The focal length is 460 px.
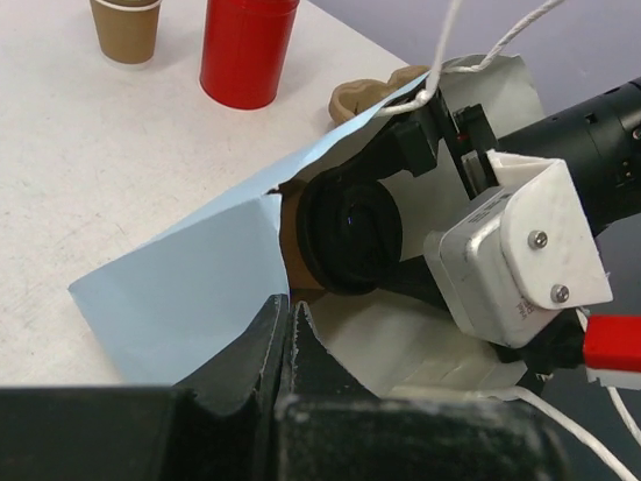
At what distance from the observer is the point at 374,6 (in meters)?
0.815

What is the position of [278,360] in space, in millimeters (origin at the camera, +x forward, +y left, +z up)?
(93, 9, -25)

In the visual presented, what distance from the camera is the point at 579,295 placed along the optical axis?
0.471ft

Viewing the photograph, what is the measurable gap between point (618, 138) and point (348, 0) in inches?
29.66

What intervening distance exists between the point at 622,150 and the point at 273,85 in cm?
48.6

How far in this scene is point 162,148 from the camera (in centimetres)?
52.6

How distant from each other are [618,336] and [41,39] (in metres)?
0.682

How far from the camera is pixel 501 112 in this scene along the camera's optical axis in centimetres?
26.0

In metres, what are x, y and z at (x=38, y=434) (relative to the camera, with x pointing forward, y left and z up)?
(0.030, 0.020, -0.013)

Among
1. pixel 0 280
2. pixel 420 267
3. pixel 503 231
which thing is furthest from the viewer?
pixel 0 280

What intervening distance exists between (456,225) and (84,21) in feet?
2.159

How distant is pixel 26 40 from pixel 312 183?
497mm

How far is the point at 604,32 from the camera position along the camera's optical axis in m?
0.680

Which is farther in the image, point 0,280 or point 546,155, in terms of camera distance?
point 0,280

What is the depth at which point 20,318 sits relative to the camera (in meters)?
0.373

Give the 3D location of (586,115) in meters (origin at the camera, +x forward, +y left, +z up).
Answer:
(0.200, -0.114, 0.053)

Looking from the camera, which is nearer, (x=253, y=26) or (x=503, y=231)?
(x=503, y=231)

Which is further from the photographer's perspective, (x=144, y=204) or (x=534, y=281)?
(x=144, y=204)

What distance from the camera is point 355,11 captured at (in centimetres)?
83.7

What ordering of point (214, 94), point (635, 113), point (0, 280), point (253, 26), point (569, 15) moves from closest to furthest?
point (635, 113), point (0, 280), point (253, 26), point (214, 94), point (569, 15)

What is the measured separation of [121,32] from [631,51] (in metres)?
0.696

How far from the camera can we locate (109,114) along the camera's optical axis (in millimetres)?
532

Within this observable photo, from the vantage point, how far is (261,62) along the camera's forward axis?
554 mm
